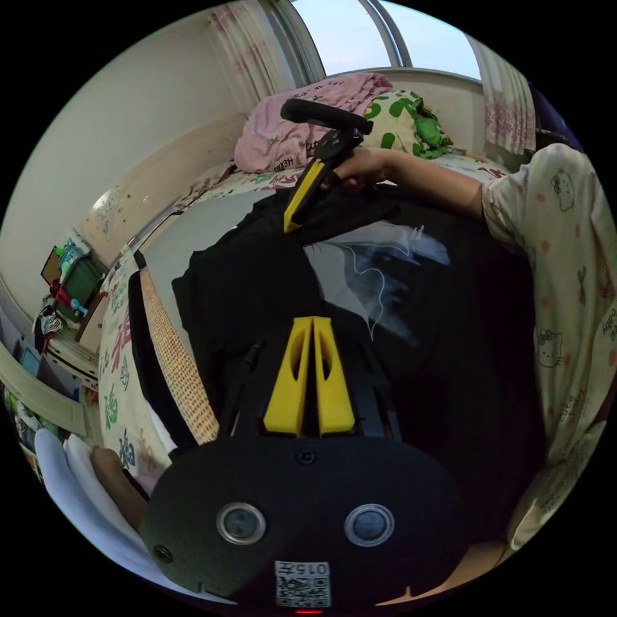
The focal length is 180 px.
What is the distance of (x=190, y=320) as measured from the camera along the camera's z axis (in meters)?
0.328

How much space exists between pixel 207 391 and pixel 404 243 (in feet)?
1.432

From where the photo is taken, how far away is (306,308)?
0.283 metres

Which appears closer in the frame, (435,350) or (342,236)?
(435,350)

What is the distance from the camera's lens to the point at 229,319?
0.313 metres

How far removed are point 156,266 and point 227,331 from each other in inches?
29.19

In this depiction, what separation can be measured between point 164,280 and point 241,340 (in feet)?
1.682

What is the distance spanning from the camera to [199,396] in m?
0.253

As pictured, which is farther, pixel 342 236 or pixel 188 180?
pixel 188 180

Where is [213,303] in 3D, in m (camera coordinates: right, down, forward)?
(-0.206, -0.024, 0.349)

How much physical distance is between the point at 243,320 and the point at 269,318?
0.167 feet

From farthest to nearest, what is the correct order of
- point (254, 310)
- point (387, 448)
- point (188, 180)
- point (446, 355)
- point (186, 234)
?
point (188, 180) → point (186, 234) → point (254, 310) → point (446, 355) → point (387, 448)

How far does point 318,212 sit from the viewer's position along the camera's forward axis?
0.431 meters

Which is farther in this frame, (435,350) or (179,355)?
(179,355)

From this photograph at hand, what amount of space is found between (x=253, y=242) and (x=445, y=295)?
1.420 ft

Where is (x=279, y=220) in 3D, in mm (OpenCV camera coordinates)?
(-88, -260, 455)

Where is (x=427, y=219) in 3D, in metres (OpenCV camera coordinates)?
(0.262, -0.214, 0.320)

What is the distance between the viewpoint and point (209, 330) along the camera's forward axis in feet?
1.018

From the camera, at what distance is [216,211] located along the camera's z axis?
771 millimetres

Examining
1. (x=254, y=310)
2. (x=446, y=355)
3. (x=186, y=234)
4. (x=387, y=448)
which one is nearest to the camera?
(x=387, y=448)

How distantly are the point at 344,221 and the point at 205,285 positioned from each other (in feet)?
1.198

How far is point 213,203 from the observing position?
912mm

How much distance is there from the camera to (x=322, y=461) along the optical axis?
44 millimetres
